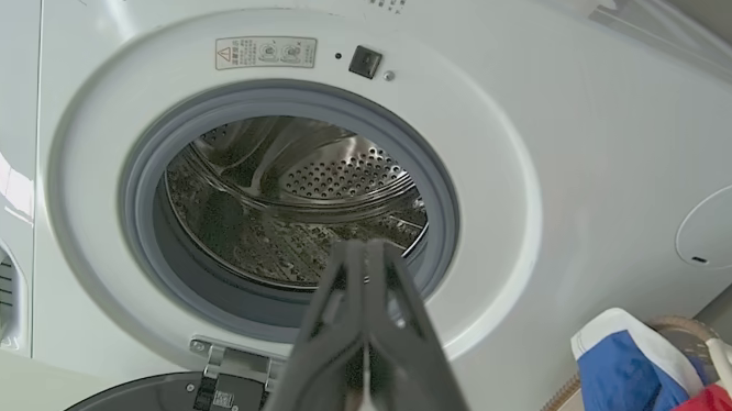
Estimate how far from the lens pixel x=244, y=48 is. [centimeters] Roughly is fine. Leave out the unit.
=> 44
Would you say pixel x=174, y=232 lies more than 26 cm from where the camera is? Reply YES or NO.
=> YES.
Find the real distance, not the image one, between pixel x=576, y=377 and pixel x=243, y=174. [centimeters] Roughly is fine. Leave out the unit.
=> 63
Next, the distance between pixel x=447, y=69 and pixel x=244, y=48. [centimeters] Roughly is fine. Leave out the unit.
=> 16
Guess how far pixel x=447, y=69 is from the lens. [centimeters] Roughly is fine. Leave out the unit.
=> 44
